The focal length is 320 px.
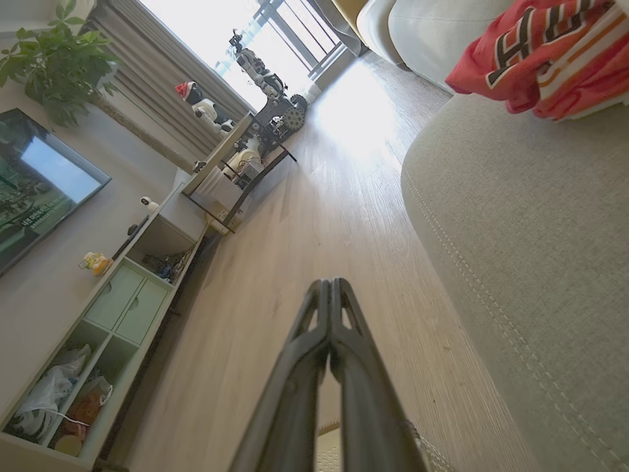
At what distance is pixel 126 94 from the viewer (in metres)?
3.496

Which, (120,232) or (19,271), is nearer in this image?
(19,271)

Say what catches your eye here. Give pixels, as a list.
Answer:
- window (249, 39)

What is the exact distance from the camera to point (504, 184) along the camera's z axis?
250mm

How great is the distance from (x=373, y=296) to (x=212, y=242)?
2285 millimetres

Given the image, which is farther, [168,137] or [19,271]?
[168,137]

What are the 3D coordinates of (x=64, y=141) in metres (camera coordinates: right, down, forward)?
(-1.915, -0.721, 2.530)

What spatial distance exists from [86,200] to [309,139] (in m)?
1.641

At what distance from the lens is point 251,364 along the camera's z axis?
1.091 metres

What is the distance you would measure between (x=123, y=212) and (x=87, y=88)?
1202mm

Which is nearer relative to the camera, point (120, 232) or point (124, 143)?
point (120, 232)

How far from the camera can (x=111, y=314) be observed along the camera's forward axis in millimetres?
1677

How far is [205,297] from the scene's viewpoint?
1.971m

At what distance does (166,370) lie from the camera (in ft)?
5.606

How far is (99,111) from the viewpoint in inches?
117.47

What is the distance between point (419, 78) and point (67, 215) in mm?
2261

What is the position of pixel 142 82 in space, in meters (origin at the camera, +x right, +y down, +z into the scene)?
(-1.812, -1.622, 3.471)

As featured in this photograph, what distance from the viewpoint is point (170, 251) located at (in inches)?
94.58
